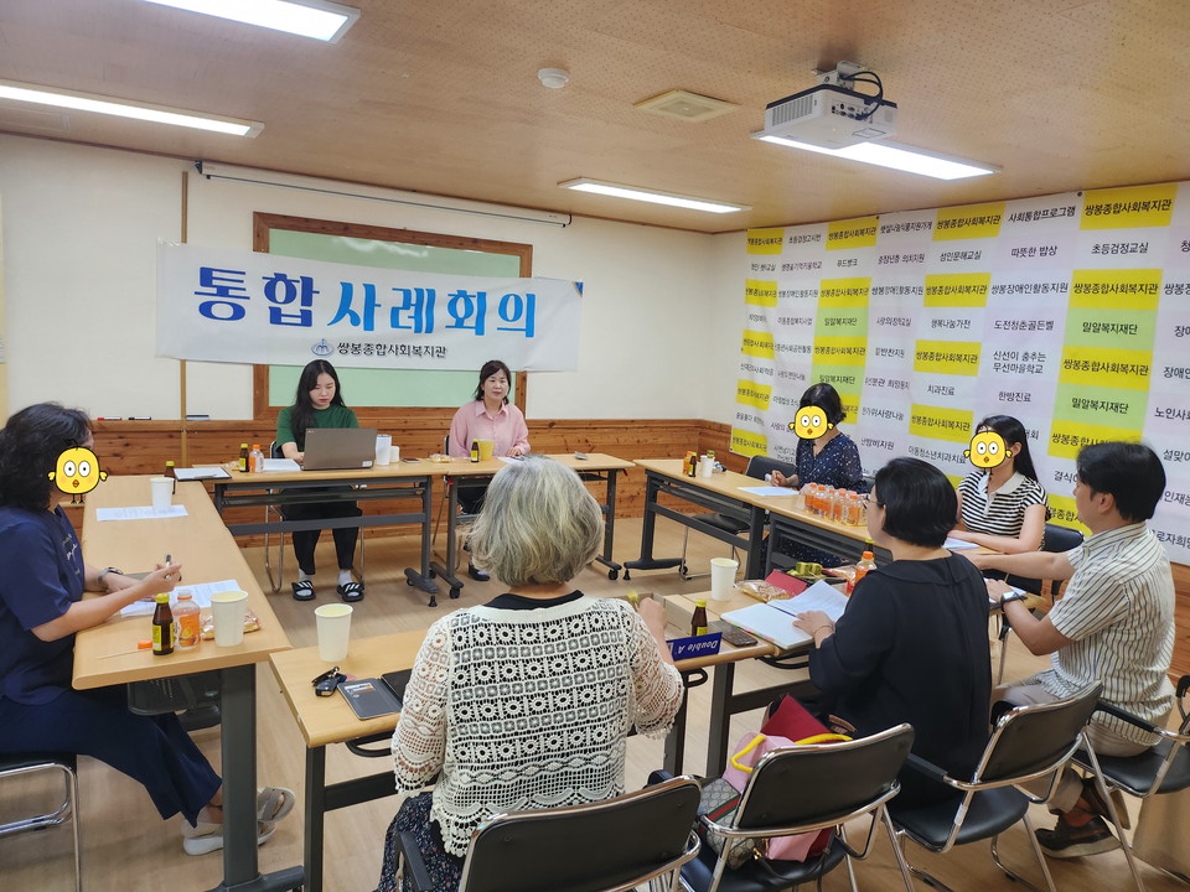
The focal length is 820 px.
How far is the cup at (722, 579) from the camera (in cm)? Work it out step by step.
Opposite edges: (723, 557), (723, 600)
Real size ≈ 13.2 cm
Apparent size = 600 - 557 = 43 px
Distance from the camera = focal length × real size / apparent size = 820 × 13.2 / 43 = 251.7 cm
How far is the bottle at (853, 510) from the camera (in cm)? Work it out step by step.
Opposite edges: (855, 492), (849, 525)
Real size ≈ 15.4 cm
Apparent size = √((855 - 849)² + (525 - 492)²) = 34 px
Distance from the camera = focal length × real size / apparent size = 820 × 15.4 / 34 = 371.4 cm
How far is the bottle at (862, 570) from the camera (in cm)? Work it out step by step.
Opposite edges: (872, 551), (851, 590)
Real size ≈ 14.8 cm
Apparent size = √((872 - 851)² + (590 - 551)²) = 44 px
Distance from the camera = focal length × real size / apparent size = 820 × 14.8 / 44 = 275.8 cm
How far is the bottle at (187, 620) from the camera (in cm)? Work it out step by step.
Opposite edges: (185, 591), (188, 648)
Real size ≈ 13.2 cm
Apparent size = √((188 - 185)² + (648 - 591)²) = 57 px
Distance from the camera = focal length × real size / apparent size = 820 × 13.2 / 57 = 189.9 cm
